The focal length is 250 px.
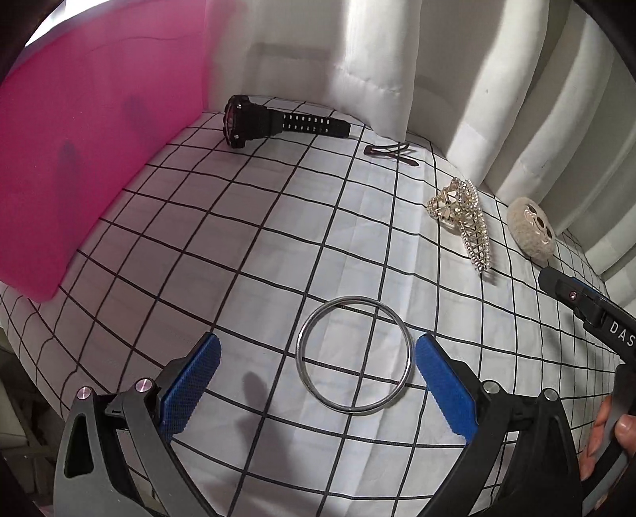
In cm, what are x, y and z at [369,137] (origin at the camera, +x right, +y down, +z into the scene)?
(6.0, -14.3, 26.2)

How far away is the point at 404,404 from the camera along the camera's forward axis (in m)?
0.124

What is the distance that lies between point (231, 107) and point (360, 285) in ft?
0.636

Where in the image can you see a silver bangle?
(355, 356)

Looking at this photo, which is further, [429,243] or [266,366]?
[429,243]

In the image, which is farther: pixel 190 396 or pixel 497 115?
pixel 497 115

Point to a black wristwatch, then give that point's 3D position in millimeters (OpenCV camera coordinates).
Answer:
(274, 123), at (-40, -124, 200)

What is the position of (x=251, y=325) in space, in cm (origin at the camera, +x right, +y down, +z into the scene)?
(-4.0, 4.0, 13.9)

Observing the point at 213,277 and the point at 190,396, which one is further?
the point at 213,277

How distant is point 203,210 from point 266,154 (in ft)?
0.282

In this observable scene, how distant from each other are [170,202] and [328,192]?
138 mm

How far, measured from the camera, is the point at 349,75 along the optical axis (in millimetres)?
231

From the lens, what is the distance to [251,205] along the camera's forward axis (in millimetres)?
186

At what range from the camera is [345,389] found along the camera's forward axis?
0.126 m

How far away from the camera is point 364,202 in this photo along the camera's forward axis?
20.2 centimetres

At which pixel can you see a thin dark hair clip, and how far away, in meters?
(392, 153), 0.250 meters

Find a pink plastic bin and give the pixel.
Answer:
(79, 167)

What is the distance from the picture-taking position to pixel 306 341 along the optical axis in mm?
139

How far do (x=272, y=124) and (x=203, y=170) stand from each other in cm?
7.7

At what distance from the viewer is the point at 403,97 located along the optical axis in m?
0.212

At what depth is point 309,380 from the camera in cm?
12.6
